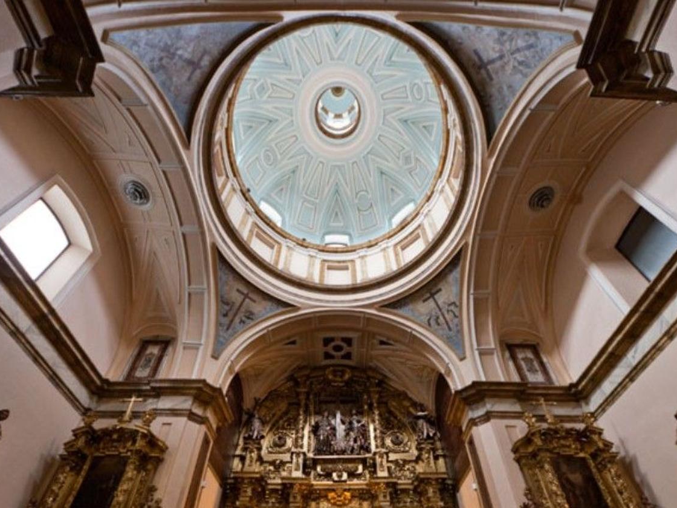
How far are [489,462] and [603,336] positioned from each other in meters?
3.56

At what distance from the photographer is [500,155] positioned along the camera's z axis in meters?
8.86

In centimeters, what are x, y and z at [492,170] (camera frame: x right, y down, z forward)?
(352, -190, 915)

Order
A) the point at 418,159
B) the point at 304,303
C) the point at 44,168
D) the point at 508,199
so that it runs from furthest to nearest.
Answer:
the point at 418,159
the point at 304,303
the point at 508,199
the point at 44,168

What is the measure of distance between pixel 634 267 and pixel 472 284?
3460 millimetres

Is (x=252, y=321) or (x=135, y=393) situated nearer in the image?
(x=135, y=393)

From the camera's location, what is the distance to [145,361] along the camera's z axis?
10015mm

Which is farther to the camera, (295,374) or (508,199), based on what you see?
(295,374)

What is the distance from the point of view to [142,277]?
34.3 feet

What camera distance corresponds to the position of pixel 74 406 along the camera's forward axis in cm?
821

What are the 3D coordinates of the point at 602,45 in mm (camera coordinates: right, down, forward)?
(2714, -2142, 4100)

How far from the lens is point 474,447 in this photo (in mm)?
8771

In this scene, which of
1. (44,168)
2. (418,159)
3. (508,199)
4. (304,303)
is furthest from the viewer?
(418,159)

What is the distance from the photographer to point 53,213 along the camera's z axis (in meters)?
8.55

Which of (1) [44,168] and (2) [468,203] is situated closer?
(1) [44,168]

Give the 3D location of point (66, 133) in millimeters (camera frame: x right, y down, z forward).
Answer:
(-5630, -2487, 8356)

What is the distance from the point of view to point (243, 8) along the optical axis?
5759mm

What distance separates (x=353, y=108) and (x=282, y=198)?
225 inches

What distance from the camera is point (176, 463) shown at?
7.95 meters

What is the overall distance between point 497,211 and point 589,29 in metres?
6.06

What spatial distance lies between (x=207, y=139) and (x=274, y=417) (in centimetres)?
880

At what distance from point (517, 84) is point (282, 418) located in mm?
11465

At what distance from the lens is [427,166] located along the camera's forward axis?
50.1 ft
